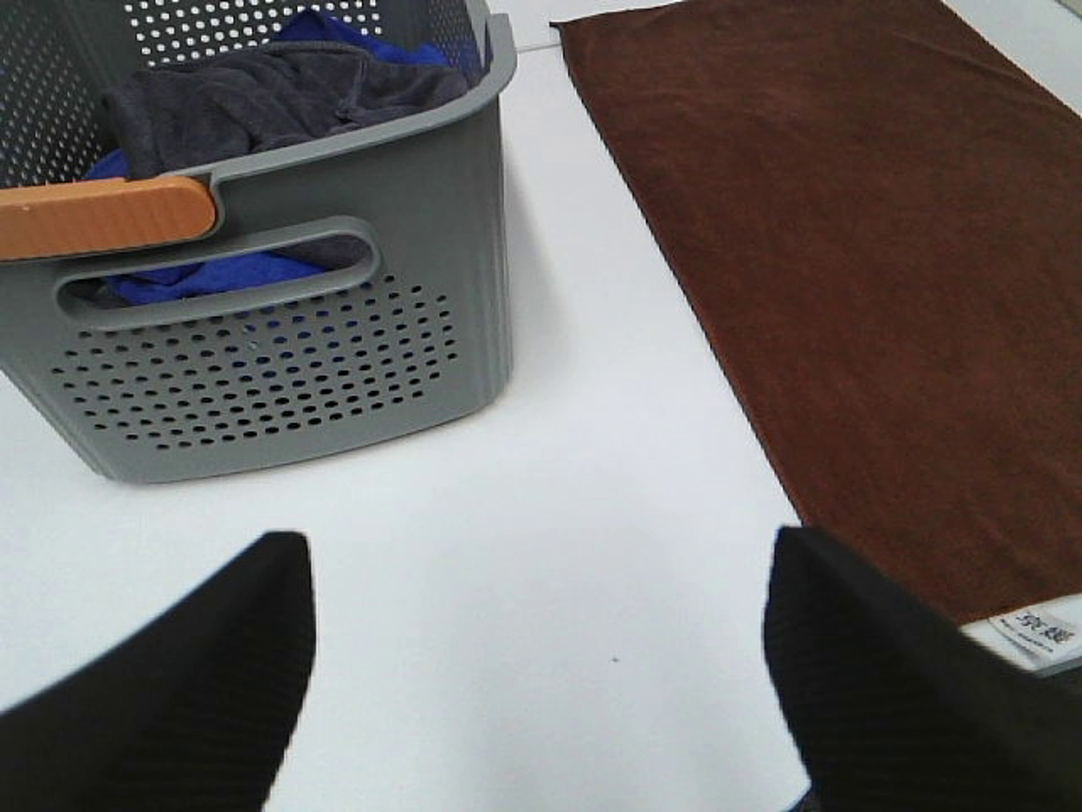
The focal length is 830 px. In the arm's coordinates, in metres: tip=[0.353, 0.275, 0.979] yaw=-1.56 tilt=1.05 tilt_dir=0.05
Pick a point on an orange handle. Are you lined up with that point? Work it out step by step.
Orange handle: pixel (100, 217)
Spot straight below the gripper: below the picture
Offset right in the picture: about -0.150 m
Offset up in the picture: about 0.168 m
Picture right, in the arm's axes = (cos(yaw), sin(yaw)) = (cos(-1.56), sin(-1.56)) = (0.011, -1.000)
Picture up, in the arm's axes = (-sin(yaw), cos(yaw)) = (1.000, 0.011)
Move = offset right * picture right + offset up * picture up = -0.150 * (0.011, -1.000) + 0.168 * (1.000, 0.011) = (0.166, 0.152) m
Goal = tip + move = (0.353, 0.275) + (0.166, 0.152) = (0.519, 0.427) m
Distance to move = sqrt(0.166^2 + 0.152^2) = 0.225 m
Lined up (within 0.02 m)? 0.225 >= 0.02, so no
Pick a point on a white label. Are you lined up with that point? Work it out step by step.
White label: pixel (1033, 633)
Spot straight below the gripper: below the picture
Offset right in the picture: about 0.202 m
Offset up in the picture: about 0.088 m
Picture right, in the arm's axes = (cos(yaw), sin(yaw)) = (cos(-1.56), sin(-1.56)) = (0.011, -1.000)
Picture up, in the arm's axes = (-sin(yaw), cos(yaw)) = (1.000, 0.011)
Move = offset right * picture right + offset up * picture up = 0.202 * (0.011, -1.000) + 0.088 * (1.000, 0.011) = (0.090, -0.201) m
Goal = tip + move = (0.353, 0.275) + (0.090, -0.201) = (0.443, 0.074) m
Distance to move = sqrt(0.090^2 + (-0.201)^2) = 0.220 m
Lined up (within 0.02 m)? 0.220 >= 0.02, so no
